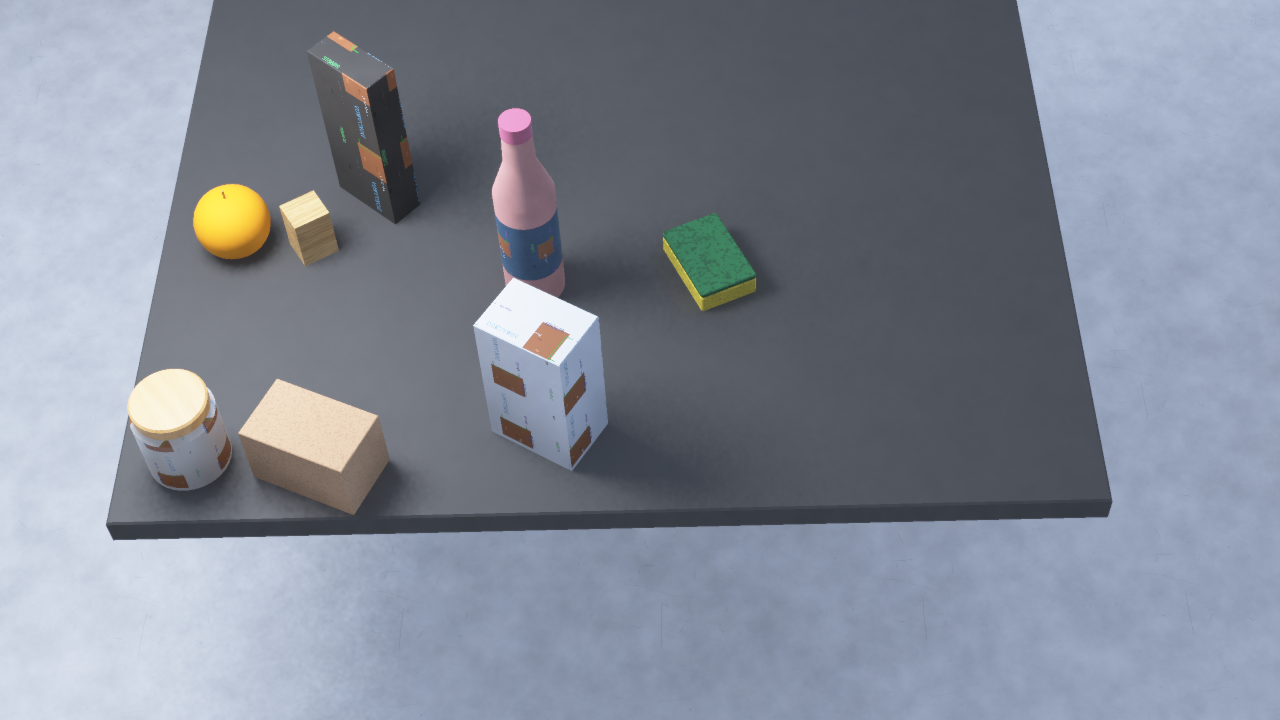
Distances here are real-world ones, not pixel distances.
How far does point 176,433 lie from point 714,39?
2.545 feet

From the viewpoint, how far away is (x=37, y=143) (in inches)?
114.92

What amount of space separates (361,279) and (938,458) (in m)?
0.61

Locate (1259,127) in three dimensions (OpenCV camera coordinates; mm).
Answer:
(963, -362, 2839)

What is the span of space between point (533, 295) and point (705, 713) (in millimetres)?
835

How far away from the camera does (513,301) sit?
1617 millimetres

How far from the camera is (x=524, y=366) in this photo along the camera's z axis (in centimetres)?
160.5

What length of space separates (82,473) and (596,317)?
1.19 meters

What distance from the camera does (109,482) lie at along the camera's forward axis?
8.247 ft

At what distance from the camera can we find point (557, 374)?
1.58 meters

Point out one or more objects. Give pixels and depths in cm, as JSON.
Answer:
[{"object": "box", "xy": [315, 446], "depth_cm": 164.1}]

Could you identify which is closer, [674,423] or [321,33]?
[674,423]

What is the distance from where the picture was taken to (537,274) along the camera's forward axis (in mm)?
1785

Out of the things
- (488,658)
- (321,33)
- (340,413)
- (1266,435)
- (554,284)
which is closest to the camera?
(340,413)

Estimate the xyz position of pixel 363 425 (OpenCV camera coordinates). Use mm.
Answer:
(-250, 59, 1653)

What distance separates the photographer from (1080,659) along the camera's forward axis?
229.4 centimetres

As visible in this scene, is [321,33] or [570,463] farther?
[321,33]

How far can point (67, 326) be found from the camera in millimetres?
2686
